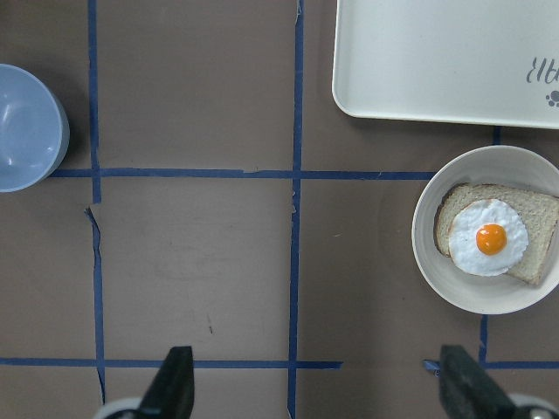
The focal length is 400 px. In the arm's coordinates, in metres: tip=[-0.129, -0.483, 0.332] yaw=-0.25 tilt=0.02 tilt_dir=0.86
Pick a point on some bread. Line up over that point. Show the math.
Bread: pixel (536, 209)
Where the gripper would land: (289, 234)
Offset right in the picture ≈ 0.293 m
Offset up in the picture ≈ 0.028 m
Picture right, in the arm's axes = (cos(yaw), sin(yaw)) = (cos(-0.25), sin(-0.25)) = (0.969, -0.247)
Picture up, in the arm's axes = (-sin(yaw), cos(yaw)) = (0.247, 0.969)
Move = offset right × picture right + offset up × picture up = 0.293 × (0.969, -0.247) + 0.028 × (0.247, 0.969) = (0.291, -0.045) m
New position = tip + move = (-0.129, -0.483) + (0.291, -0.045) = (0.162, -0.528) m
Length of the move = √(0.291² + (-0.045)²) = 0.294 m
Already lined up (within 0.02 m)? 0.294 ≥ 0.02, so no
